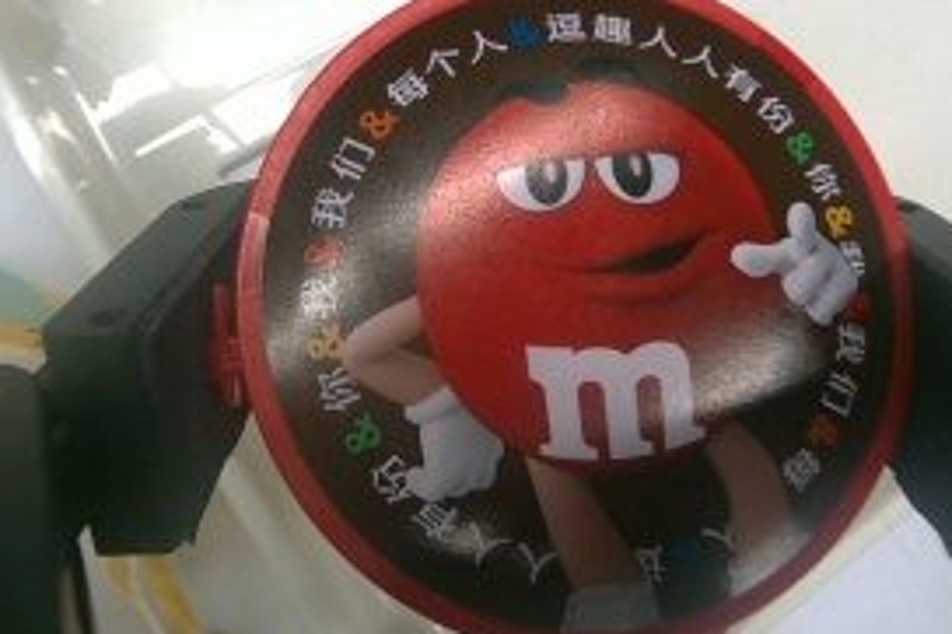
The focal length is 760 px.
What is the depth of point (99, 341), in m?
0.067
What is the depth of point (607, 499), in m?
0.074
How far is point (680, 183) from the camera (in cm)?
7.8
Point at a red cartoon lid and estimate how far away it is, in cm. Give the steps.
Location: (509, 425)
Edge pixels: (339, 546), (809, 75)
Span in pixels = sqrt((809 - 339)^2 + (546 - 75)^2) = 665 px
Physical span ≈ 6.7 cm
Distance = focal length * physical span / span in pixels = 760 * 6.7 / 665 = 7.7 cm
